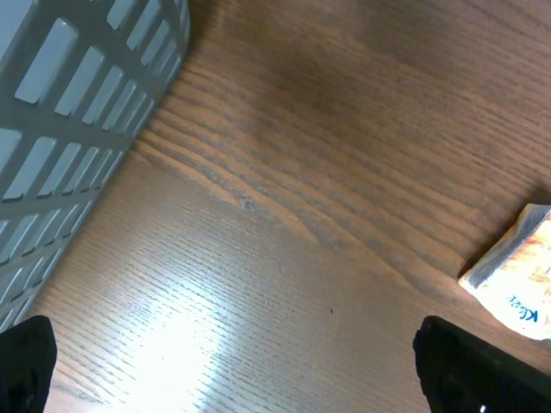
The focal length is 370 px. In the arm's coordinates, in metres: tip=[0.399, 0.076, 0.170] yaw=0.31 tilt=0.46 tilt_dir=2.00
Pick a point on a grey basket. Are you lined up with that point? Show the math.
Grey basket: pixel (15, 85)
Going straight down, the gripper lands at: (243, 253)
Offset right in the image ~ -0.059 m
Offset up in the image ~ 0.067 m
Image right, in the arm's axes = (cos(yaw), sin(yaw)) = (cos(0.31), sin(0.31)) = (0.952, 0.305)
Image up, in the arm's axes = (-sin(yaw), cos(yaw)) = (-0.305, 0.952)
Move = offset right * image right + offset up * image up = -0.059 * (0.952, 0.305) + 0.067 * (-0.305, 0.952) = (-0.077, 0.046) m
Target = tip + move = (0.399, 0.076) + (-0.077, 0.046) = (0.322, 0.122) m
Length of the move = sqrt((-0.077)**2 + 0.046**2) = 0.090 m
Lined up (within 0.02 m)? 0.090 >= 0.02, so no
